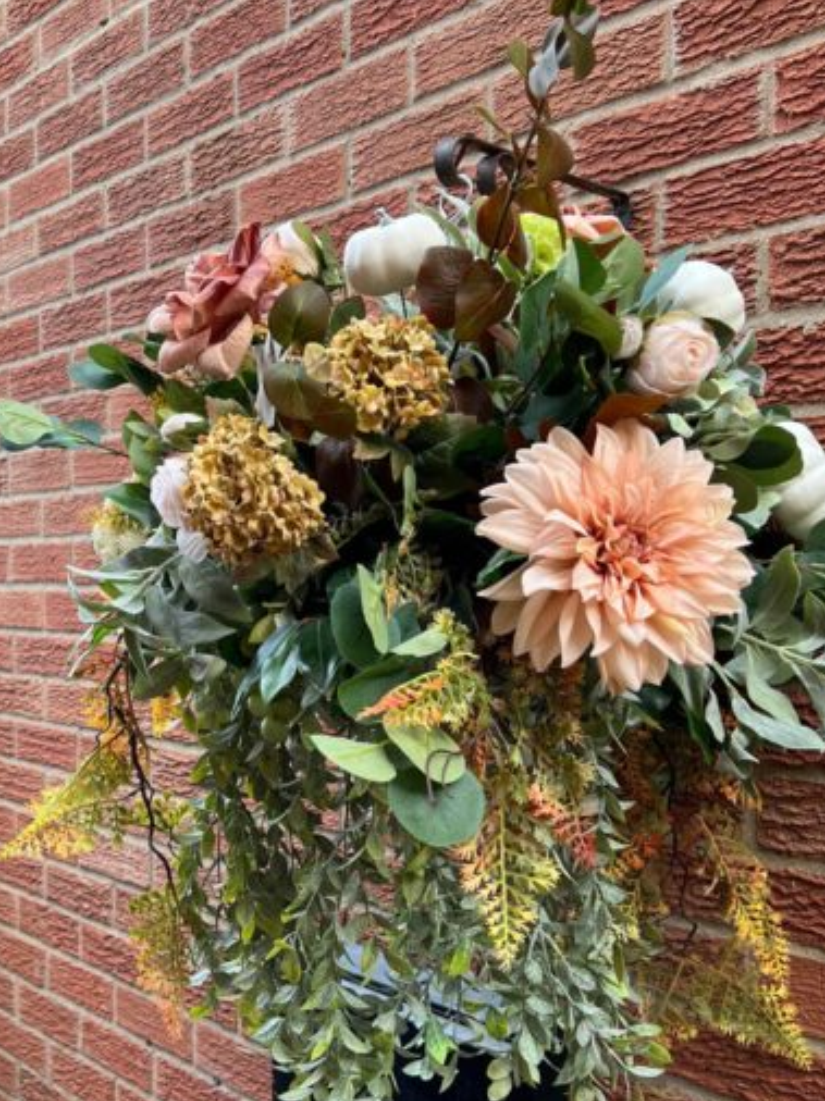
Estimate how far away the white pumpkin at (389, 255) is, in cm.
86.2
